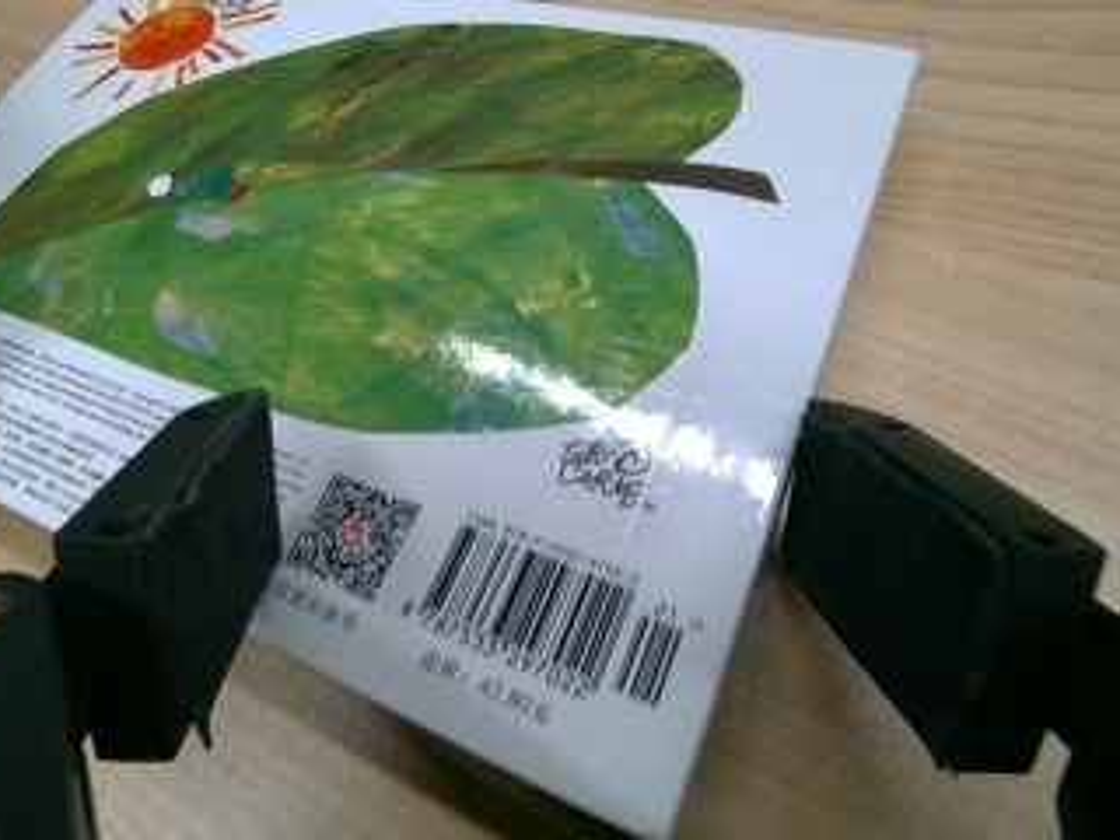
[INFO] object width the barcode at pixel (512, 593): 12 mm.
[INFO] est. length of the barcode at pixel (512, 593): 21 mm.
